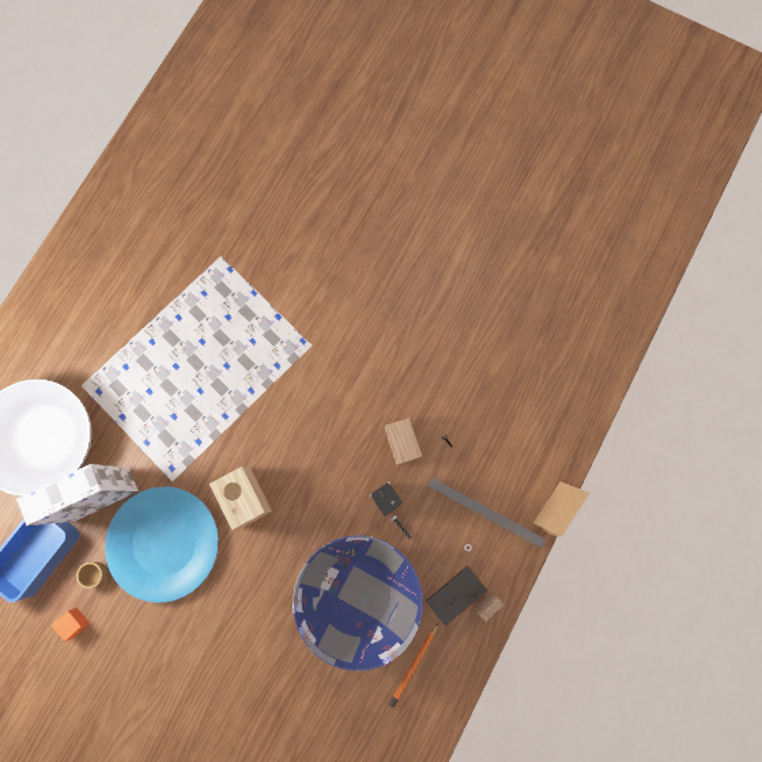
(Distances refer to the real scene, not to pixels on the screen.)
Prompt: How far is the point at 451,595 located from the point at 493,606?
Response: 77 mm.

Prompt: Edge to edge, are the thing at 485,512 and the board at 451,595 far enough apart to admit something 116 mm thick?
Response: No.

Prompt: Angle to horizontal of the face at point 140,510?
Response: 20 degrees.

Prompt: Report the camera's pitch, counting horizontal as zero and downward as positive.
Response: 80 degrees.

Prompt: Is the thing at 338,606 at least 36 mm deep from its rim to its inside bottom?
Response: Yes.

